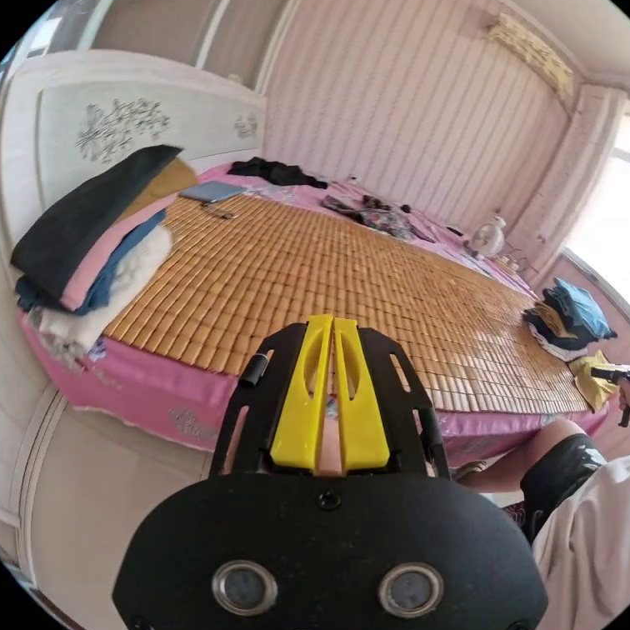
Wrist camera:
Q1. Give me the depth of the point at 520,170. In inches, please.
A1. about 53.0 in

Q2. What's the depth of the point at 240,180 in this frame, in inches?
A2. about 42.8 in

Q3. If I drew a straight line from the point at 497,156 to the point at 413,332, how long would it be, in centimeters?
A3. about 211.6 cm

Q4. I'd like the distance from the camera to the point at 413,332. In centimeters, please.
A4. about 49.3 cm

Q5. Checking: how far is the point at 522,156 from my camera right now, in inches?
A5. about 49.5 in

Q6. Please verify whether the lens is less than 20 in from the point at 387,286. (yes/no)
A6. no

